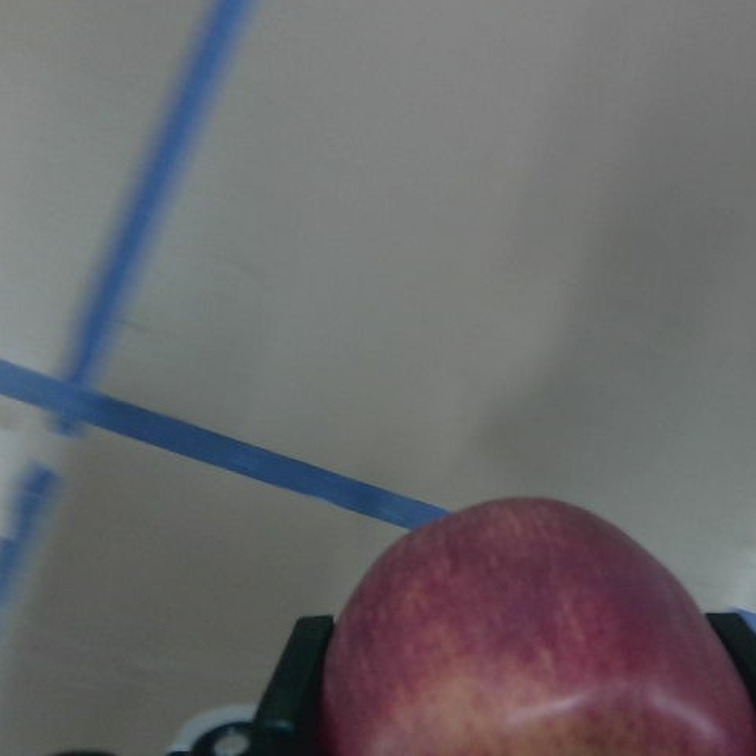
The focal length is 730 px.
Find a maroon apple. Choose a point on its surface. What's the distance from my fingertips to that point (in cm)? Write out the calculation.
Where the fingertips would meet: at (516, 642), depth ≈ 16.0 cm
Maroon apple: at (515, 628), depth ≈ 10.5 cm
Ahead = object depth - fingertip depth = 10.5 - 16.0 = -5.5 cm
Right of the fingertips ≈ -0.4 cm
Down from the fingertips ≈ -2.2 cm
Distance = sqrt(ahead^2 + right^2 + down^2) = sqrt((-5.5)^2 + (-0.4)^2 + (-2.2)^2) = 5.9 cm
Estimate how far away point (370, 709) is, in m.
0.106
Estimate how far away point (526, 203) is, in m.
0.236
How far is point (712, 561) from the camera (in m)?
0.266
